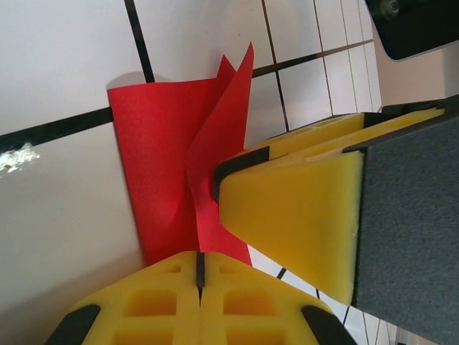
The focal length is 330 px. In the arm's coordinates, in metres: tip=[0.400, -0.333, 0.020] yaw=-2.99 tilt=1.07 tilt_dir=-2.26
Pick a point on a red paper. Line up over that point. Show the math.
Red paper: pixel (176, 128)
Going straight down, the gripper lands at: (200, 268)
Gap right in the image ≈ -0.002 m
Gap up in the image ≈ 0.043 m
Image right, in the arm's axes = (cos(yaw), sin(yaw)) = (cos(-2.99), sin(-2.99)) = (-0.989, -0.151)
Image up, in the arm's axes = (-sin(yaw), cos(yaw)) = (0.151, -0.989)
Move = gap right × image right + gap up × image up = -0.002 × (-0.989, -0.151) + 0.043 × (0.151, -0.989) = (0.008, -0.042) m
New position = tip + move = (0.400, -0.333) + (0.008, -0.042) = (0.408, -0.375) m
Length of the move = √(0.008² + (-0.042)²) = 0.043 m
Lined up already (within 0.02 m)? 0.043 ≥ 0.02, so no
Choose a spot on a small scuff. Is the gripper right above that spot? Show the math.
Small scuff: pixel (8, 162)
Going straight down, the gripper lands at: (200, 268)
Gap right in the image ≈ -0.051 m
Gap up in the image ≈ 0.027 m
Image right, in the arm's axes = (cos(yaw), sin(yaw)) = (cos(-2.99), sin(-2.99)) = (-0.989, -0.151)
Image up, in the arm's axes = (-sin(yaw), cos(yaw)) = (0.151, -0.989)
Move = gap right × image right + gap up × image up = -0.051 × (-0.989, -0.151) + 0.027 × (0.151, -0.989) = (0.055, -0.019) m
New position = tip + move = (0.400, -0.333) + (0.055, -0.019) = (0.455, -0.352) m
Length of the move = √(0.055² + (-0.019)²) = 0.058 m
Lined up (within 0.02 m)? 0.058 ≥ 0.02, so no
